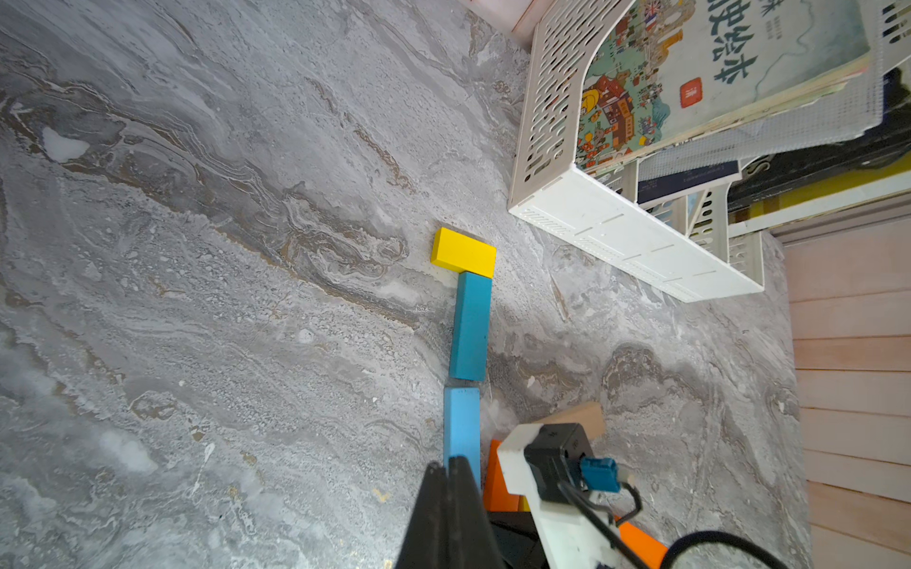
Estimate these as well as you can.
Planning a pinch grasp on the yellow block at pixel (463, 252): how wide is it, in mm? 33 millimetres
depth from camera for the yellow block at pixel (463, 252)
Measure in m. 0.292 metres
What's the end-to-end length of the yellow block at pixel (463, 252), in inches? 2.5 inches
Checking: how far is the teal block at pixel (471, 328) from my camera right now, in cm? 28.4 centimetres
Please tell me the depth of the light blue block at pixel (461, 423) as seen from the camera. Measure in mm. 267 millimetres
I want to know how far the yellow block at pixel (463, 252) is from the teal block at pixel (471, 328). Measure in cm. 6.5 centimetres
